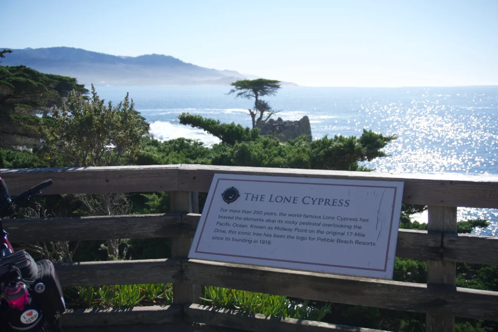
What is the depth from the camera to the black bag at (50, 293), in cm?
234.4
